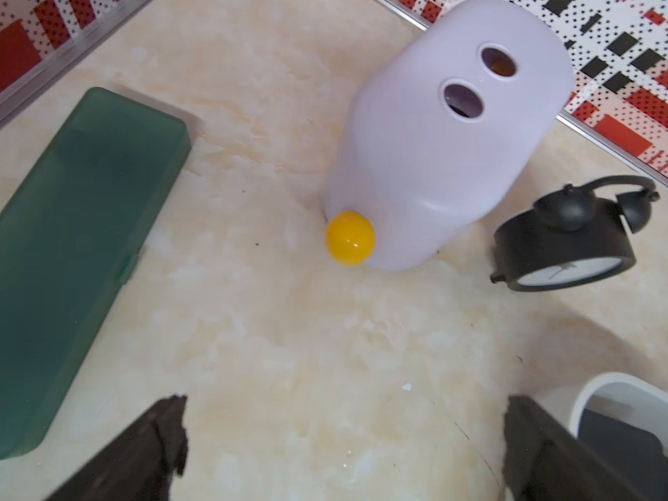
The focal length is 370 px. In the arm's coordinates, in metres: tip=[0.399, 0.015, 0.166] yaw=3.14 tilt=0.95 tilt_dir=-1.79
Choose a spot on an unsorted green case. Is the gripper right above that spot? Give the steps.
Unsorted green case: at (31, 271)
Going straight down, the gripper lands at: (271, 405)
Offset right in the image: about -0.137 m
Offset up in the image: about 0.062 m
Image right, in the arm's axes = (cos(yaw), sin(yaw)) = (cos(3.14), sin(3.14)) = (-1.000, 0.002)
Image up, in the arm's axes = (-sin(yaw), cos(yaw)) = (-0.002, -1.000)
Move = offset right * image right + offset up * image up = -0.137 * (-1.000, 0.002) + 0.062 * (-0.002, -1.000) = (0.137, -0.062) m
New position = tip + move = (0.399, 0.015) + (0.137, -0.062) = (0.536, -0.047) m
Length of the move = sqrt(0.137^2 + (-0.062)^2) = 0.150 m
Lined up (within 0.02 m)? 0.150 >= 0.02, so no
